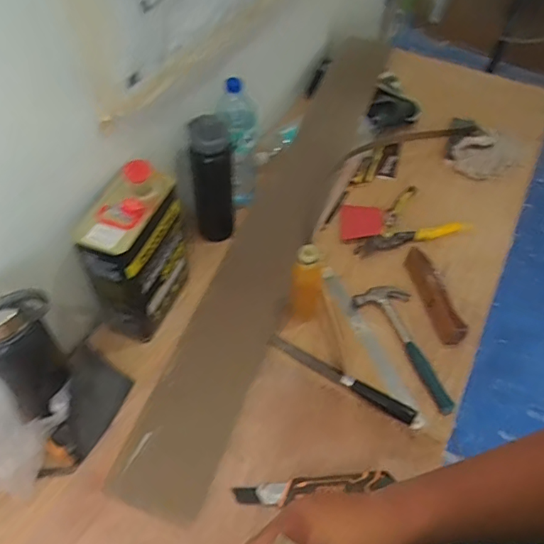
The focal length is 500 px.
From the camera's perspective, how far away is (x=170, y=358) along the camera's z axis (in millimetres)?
815

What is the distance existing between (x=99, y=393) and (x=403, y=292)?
540 millimetres

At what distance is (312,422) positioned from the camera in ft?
2.522

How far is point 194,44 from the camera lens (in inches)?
30.64

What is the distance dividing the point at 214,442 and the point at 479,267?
0.608 m

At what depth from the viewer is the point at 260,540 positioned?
416mm

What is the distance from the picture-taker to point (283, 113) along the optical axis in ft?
4.321

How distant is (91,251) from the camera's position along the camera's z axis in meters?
0.694

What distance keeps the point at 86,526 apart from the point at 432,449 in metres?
0.497

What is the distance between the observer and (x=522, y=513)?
15.00 inches

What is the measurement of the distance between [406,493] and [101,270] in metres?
0.505

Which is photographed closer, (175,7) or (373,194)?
(175,7)

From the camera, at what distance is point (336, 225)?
1033mm

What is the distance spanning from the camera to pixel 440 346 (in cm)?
85.7

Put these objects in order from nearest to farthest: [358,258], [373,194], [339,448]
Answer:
[339,448], [358,258], [373,194]

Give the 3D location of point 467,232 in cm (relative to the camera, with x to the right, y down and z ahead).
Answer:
(39.8, -8.0, 102.2)

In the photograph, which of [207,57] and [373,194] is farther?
[373,194]

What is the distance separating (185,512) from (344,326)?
0.396 m

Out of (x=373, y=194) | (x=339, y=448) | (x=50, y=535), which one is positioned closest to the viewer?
(x=50, y=535)

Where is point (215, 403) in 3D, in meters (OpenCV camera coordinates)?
(-0.086, 0.200, 0.768)

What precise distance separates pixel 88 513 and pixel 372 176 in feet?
2.741

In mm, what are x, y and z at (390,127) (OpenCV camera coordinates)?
(281, -343, 1194)

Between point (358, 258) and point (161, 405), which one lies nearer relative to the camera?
point (161, 405)
